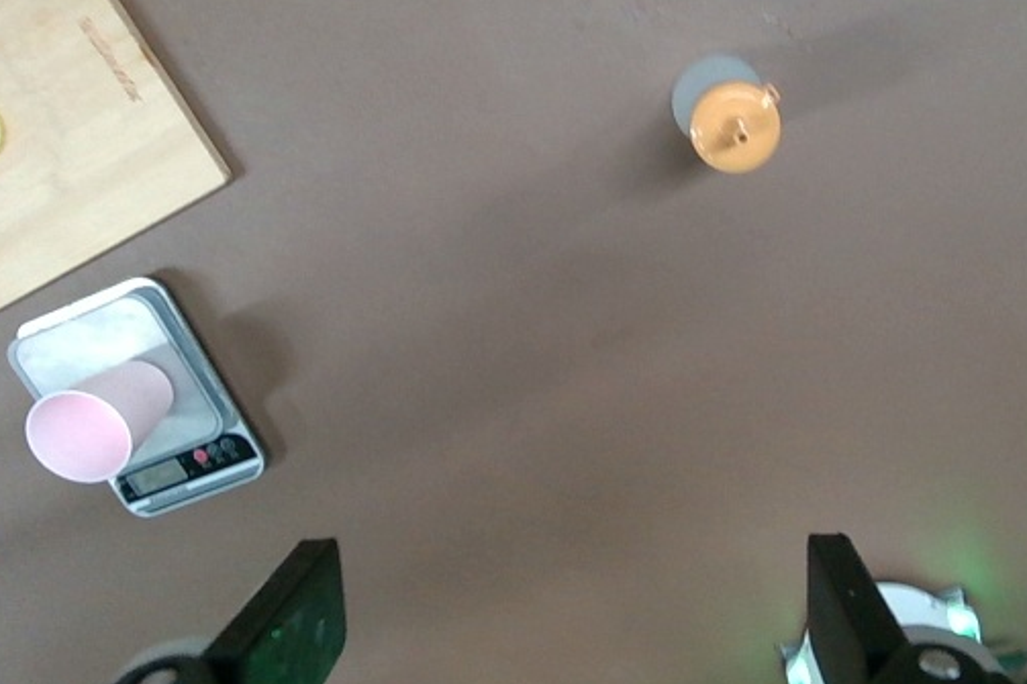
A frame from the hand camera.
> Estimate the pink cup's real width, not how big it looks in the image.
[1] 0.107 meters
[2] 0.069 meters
2
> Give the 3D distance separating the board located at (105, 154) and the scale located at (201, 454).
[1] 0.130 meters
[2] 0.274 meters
2
